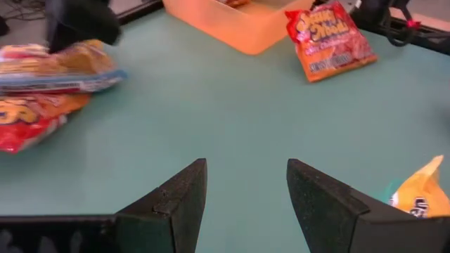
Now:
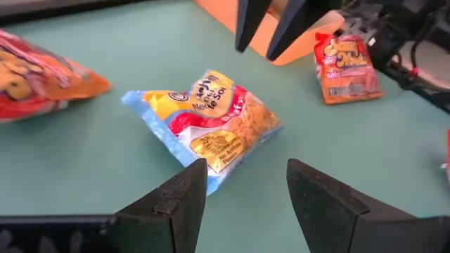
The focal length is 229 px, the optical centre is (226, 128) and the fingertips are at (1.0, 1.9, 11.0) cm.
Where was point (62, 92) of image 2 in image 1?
[58, 109]
